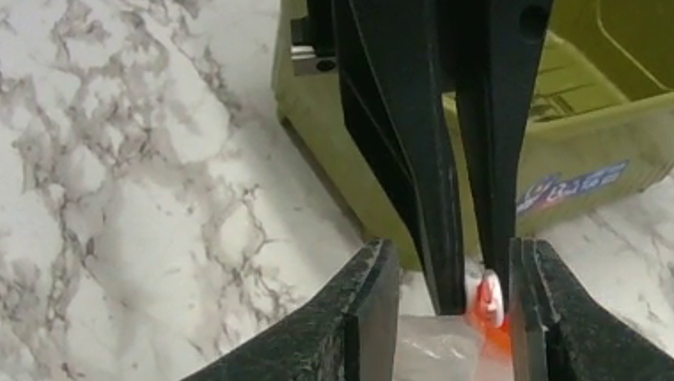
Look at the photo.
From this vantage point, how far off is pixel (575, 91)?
around 73.0 centimeters

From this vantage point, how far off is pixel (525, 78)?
around 19.1 centimeters

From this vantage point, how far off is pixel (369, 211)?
around 54.6 centimeters

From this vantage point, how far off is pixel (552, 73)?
around 74.3 centimeters

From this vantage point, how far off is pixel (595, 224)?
around 64.0 centimeters

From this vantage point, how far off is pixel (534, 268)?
around 12.0 centimeters

